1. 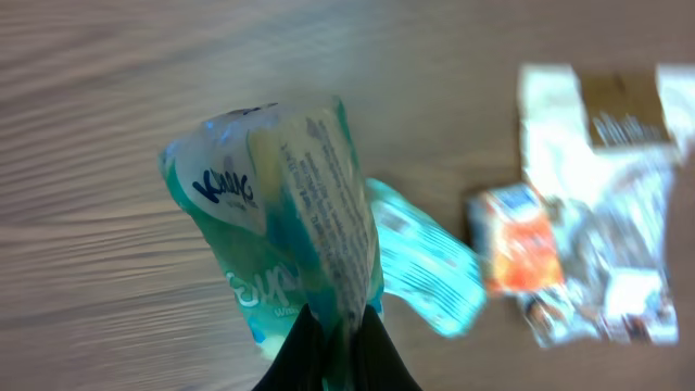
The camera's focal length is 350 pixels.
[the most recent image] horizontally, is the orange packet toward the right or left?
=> right
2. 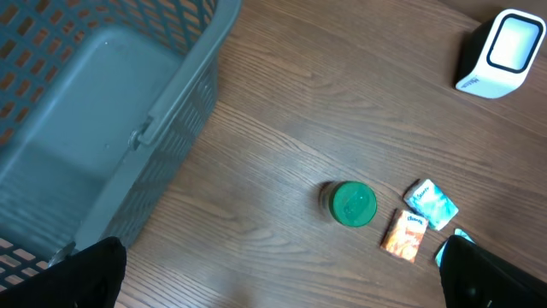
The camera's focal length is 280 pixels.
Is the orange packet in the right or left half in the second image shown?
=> right
